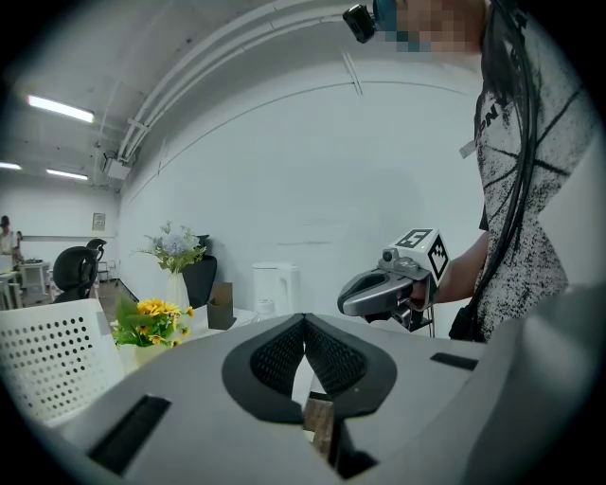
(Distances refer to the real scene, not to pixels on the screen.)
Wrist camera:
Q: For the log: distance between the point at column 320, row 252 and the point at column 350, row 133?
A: 69.7 cm
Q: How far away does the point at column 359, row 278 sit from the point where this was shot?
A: 22.7 cm
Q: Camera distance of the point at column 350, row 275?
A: 67.6 cm
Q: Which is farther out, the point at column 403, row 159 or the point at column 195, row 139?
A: The point at column 195, row 139
